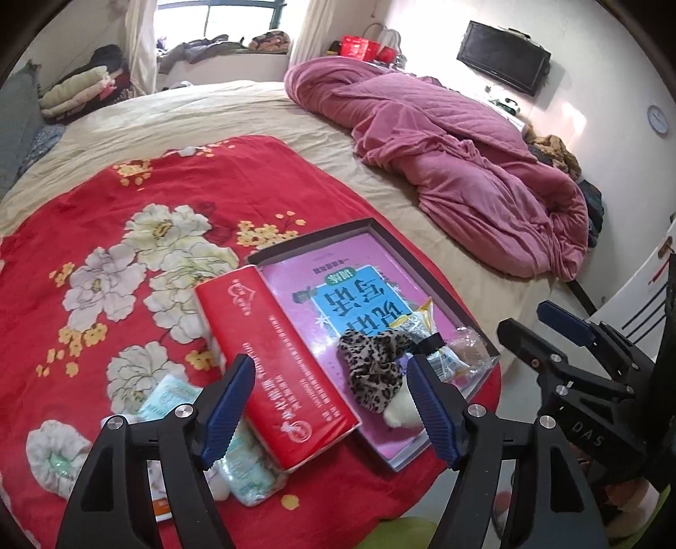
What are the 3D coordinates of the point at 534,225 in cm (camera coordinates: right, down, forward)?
(52.7, -16.8, 52.1)

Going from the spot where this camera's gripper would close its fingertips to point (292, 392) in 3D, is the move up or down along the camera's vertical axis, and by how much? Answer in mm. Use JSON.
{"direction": "down", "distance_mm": 42}

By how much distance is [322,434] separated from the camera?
0.168 meters

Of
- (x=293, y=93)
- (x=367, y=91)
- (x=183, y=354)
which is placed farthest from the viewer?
(x=293, y=93)

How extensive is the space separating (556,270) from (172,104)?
5.344ft

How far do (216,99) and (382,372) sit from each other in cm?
128.7

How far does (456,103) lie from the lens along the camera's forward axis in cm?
66.7

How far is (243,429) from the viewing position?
0.210m

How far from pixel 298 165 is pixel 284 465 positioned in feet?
1.853

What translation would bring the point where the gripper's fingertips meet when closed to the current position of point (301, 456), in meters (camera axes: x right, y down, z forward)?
(-0.022, 0.083, 0.025)

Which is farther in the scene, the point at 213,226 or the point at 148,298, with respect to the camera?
the point at 213,226

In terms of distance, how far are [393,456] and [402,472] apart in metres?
0.023

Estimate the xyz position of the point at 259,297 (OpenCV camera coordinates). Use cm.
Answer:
(-6.6, 0.7, 22.6)

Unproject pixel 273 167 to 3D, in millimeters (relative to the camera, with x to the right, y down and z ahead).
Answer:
(-133, -272, 525)

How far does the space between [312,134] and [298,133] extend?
0.148 feet

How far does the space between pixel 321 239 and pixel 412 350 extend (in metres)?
0.204

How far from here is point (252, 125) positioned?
0.688m

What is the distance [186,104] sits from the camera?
0.810 m

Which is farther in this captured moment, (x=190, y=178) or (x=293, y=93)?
(x=293, y=93)

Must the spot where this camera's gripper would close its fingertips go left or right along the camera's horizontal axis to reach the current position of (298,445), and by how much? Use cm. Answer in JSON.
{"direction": "left", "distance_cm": 2.5}

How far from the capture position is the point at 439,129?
622mm

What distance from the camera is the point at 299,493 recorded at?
18.7cm

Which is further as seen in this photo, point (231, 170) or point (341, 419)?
point (231, 170)

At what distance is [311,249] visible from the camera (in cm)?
37.7

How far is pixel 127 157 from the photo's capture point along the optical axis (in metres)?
0.473

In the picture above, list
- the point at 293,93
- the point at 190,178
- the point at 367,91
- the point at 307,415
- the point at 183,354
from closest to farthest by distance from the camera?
the point at 307,415, the point at 183,354, the point at 190,178, the point at 367,91, the point at 293,93

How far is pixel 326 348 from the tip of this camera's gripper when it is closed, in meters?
0.170
